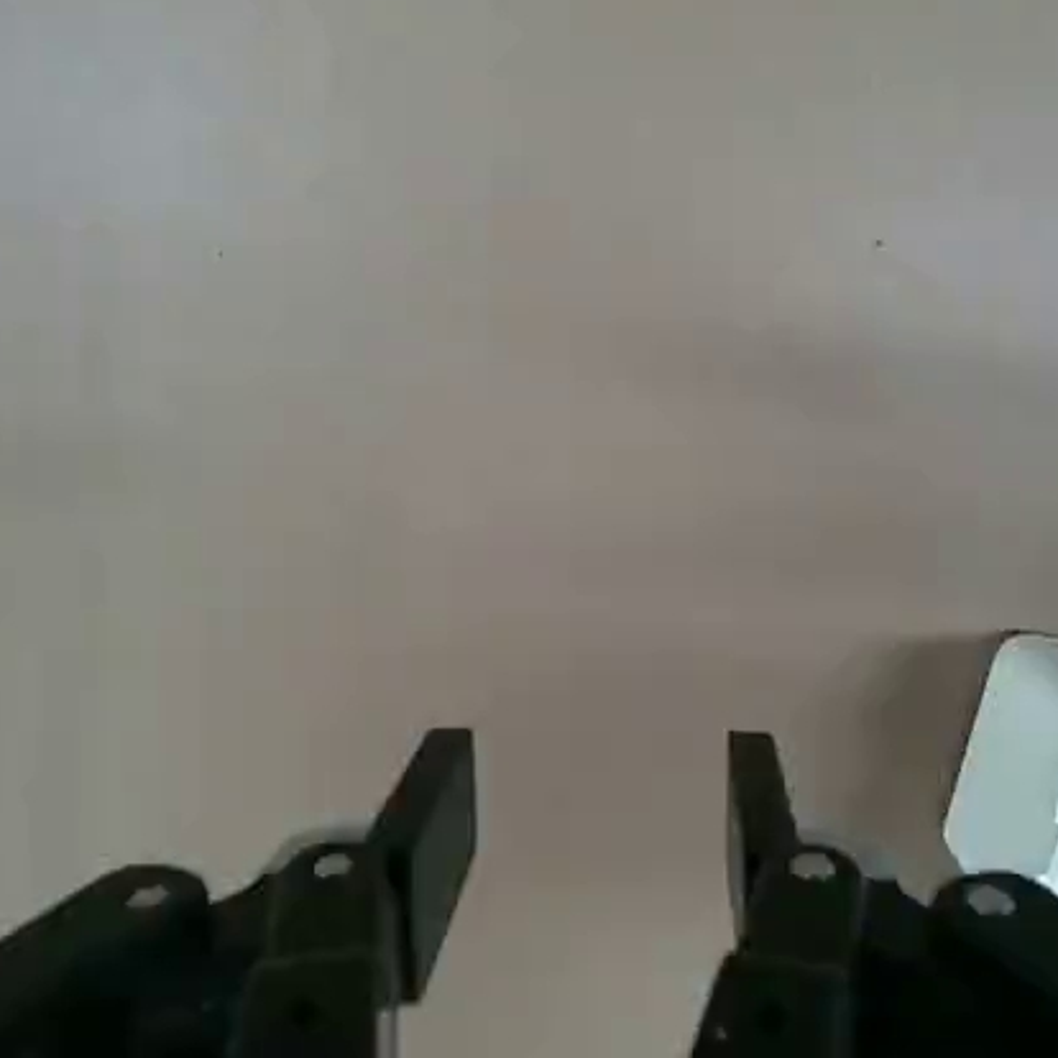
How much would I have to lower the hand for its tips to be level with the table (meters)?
0.326 metres
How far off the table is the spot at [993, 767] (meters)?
0.035 metres
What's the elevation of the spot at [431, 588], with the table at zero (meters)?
0.000 metres
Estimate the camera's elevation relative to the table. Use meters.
0.467 metres
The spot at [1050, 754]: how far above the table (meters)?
0.081 metres
